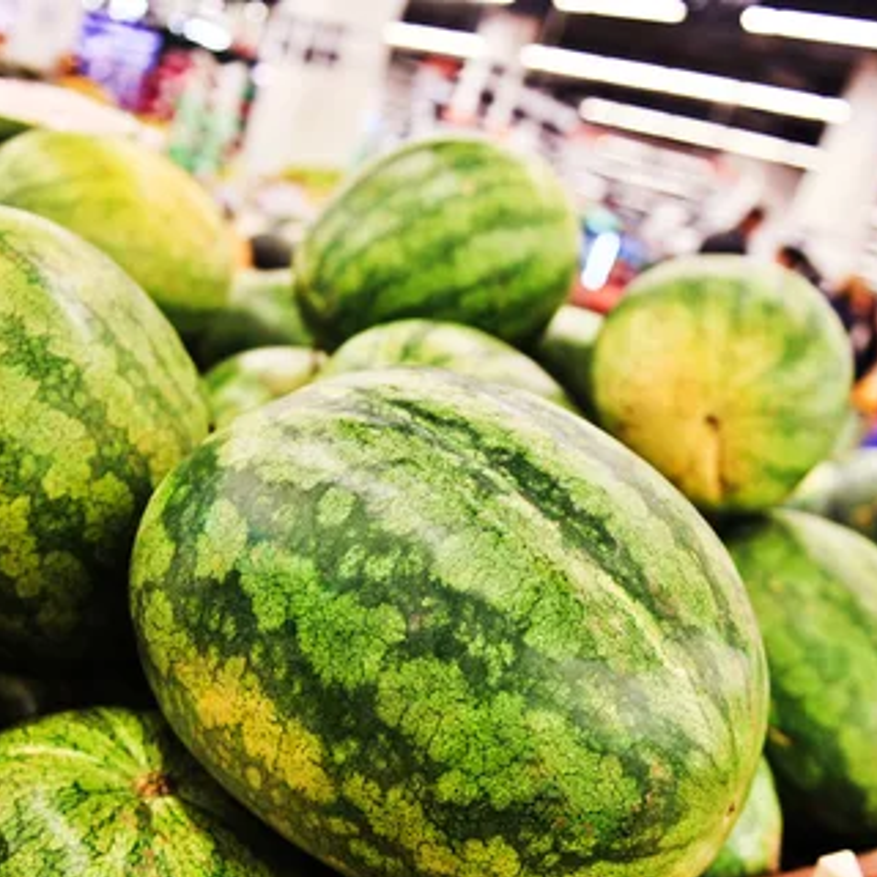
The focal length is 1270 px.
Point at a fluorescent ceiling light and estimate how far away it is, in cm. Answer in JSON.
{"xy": [683, 83], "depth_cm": 487.7}
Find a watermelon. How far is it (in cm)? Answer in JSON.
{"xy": [456, 650], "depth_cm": 58.6}
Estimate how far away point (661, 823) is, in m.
0.594
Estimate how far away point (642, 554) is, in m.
0.613
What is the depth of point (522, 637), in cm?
58.8
